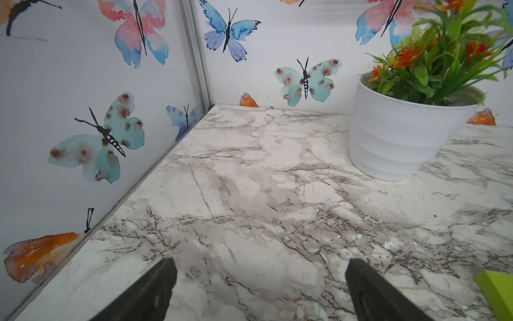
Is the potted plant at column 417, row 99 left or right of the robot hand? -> I'm going with right.
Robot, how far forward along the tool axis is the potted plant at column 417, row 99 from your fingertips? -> Around 142 mm forward.
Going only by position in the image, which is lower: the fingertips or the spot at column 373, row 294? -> The spot at column 373, row 294 is lower in the image.
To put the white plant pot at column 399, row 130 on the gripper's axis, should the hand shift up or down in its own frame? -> Move up.
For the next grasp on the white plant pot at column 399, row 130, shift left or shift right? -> Right for the white plant pot at column 399, row 130.
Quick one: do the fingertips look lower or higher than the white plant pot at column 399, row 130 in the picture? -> In the picture, the fingertips appear lower than the white plant pot at column 399, row 130.
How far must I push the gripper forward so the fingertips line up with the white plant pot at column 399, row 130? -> 139 mm or so.
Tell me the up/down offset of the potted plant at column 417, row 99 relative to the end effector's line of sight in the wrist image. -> Target offset 58 mm up.
